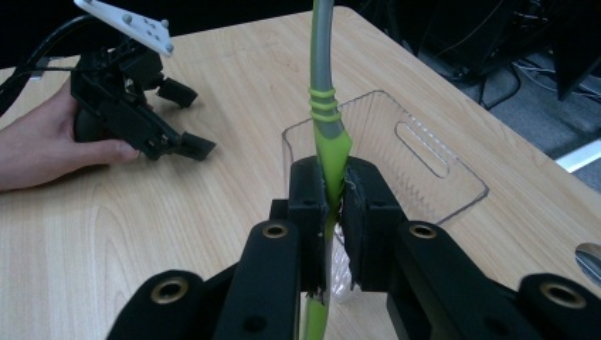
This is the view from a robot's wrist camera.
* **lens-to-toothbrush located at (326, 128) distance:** 9 cm
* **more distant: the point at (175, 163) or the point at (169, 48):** The point at (175, 163)
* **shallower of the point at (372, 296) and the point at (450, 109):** The point at (372, 296)
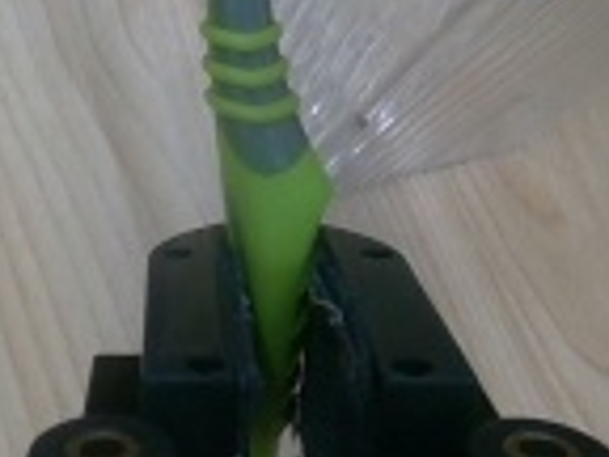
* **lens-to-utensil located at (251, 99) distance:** 9 cm
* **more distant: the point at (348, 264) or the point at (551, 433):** The point at (348, 264)
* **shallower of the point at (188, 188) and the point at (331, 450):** The point at (331, 450)
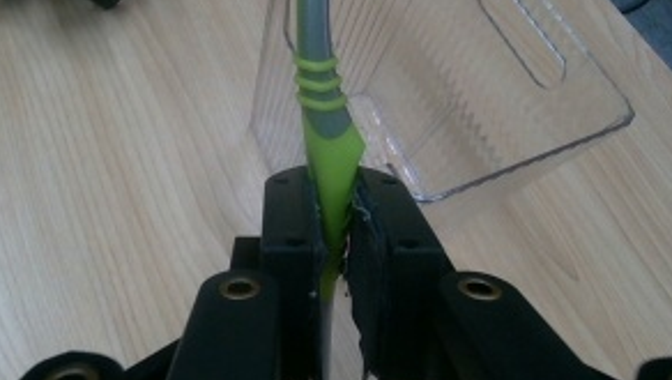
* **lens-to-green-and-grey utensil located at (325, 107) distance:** 9 cm
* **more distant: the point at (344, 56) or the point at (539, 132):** The point at (344, 56)
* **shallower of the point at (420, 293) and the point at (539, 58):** The point at (420, 293)
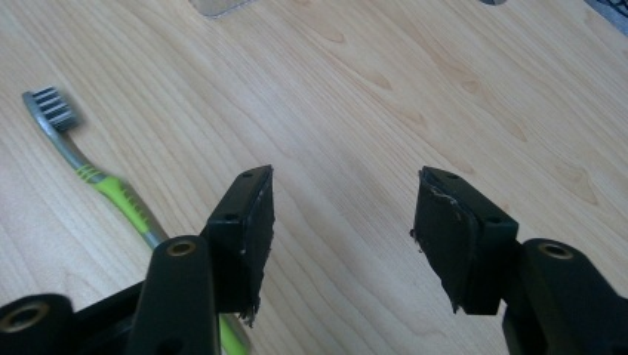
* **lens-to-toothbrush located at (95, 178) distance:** 17 cm
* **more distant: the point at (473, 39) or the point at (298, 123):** The point at (473, 39)
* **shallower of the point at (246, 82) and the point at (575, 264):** The point at (575, 264)
